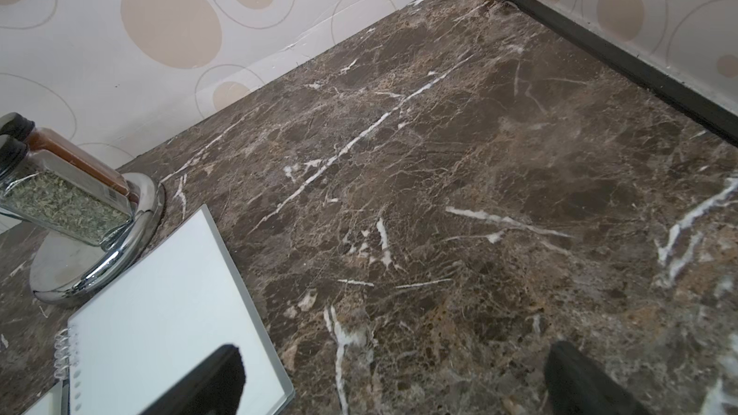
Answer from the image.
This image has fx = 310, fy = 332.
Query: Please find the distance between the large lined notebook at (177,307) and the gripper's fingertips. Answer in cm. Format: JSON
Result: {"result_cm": 25.5}
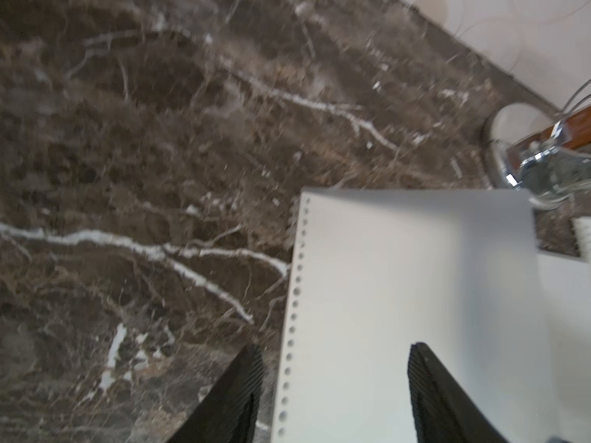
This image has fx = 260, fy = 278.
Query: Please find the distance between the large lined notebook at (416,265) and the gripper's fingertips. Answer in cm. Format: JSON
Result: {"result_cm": 19.8}
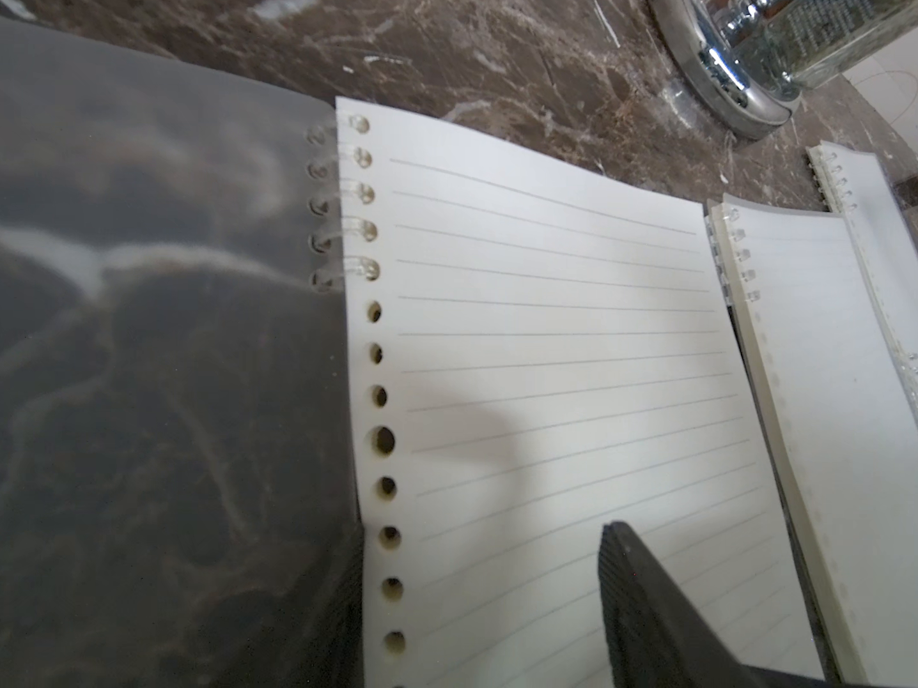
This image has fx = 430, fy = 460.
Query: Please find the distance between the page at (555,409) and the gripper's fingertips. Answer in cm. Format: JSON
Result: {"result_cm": 5.0}
